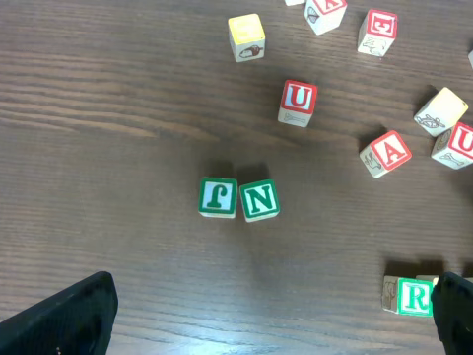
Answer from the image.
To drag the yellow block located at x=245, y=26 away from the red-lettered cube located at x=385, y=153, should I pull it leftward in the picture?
yes
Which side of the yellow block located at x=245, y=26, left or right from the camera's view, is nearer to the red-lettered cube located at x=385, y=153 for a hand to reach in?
right
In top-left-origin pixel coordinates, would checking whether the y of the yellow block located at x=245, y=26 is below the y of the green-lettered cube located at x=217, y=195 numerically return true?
yes
